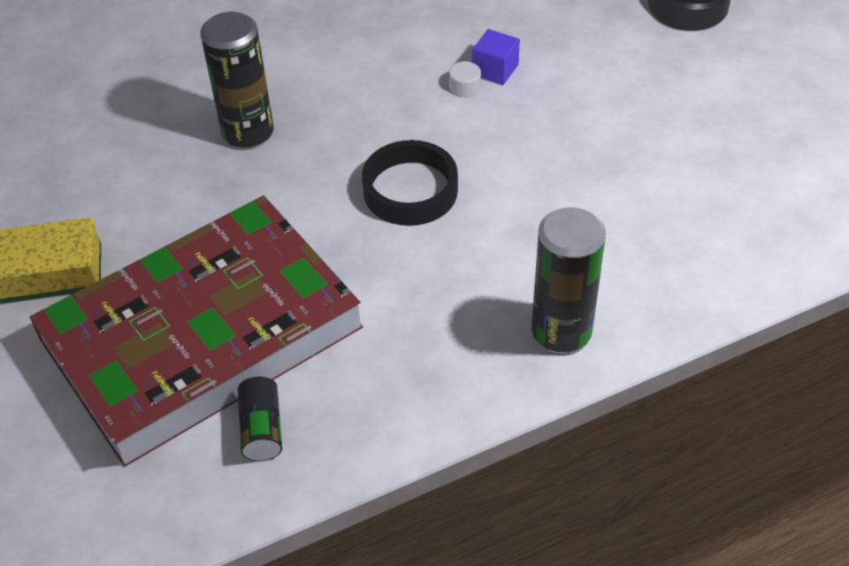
How far away does the cylinder at 464,79 sit from the point where this was shot, in inches? Answer in JSON.

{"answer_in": 48.3}

How long would a straight line from the can at 238,79 to the cylinder at 464,79 be, in inches? Answer in JSON.

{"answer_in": 9.4}

Along the viewing direction, how far away is the battery at 259,418, in inches? Answer in JSON.

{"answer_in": 37.6}

Say how far pixel 26,295 is from pixel 148,278. Measure in inches. Answer in JSON.

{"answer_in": 4.8}

How far away does pixel 699,344 sit from the point where this was shot, in inches? Answer in JSON.

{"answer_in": 40.7}

Check whether the distance from the camera to the can at 238,79 is below 30 inches. Answer in JSON.

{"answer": false}

